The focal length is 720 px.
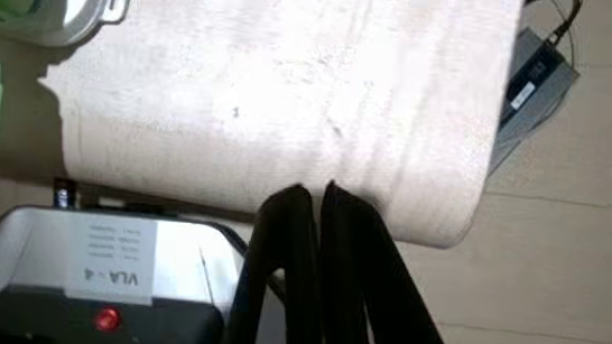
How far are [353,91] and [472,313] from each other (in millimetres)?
856

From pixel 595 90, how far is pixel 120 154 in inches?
36.59

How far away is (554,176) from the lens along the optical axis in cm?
108.3

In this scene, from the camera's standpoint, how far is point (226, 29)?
30.3 centimetres

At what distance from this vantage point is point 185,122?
29.9cm

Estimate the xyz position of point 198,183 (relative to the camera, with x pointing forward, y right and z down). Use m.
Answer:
(0.299, -0.045, 0.004)

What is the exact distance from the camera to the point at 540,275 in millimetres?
1086

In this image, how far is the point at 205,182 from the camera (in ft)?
0.981

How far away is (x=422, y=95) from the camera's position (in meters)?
0.301

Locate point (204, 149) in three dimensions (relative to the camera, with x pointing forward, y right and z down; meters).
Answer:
(0.298, -0.043, -0.009)

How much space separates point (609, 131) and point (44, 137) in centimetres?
95.1

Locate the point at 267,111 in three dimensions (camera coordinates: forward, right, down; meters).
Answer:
(0.300, -0.017, -0.025)

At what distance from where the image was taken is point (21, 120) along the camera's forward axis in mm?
300

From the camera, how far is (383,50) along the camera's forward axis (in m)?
0.303

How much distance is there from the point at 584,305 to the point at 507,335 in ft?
0.391

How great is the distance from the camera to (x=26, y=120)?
0.984 ft

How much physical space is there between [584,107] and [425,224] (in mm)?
865
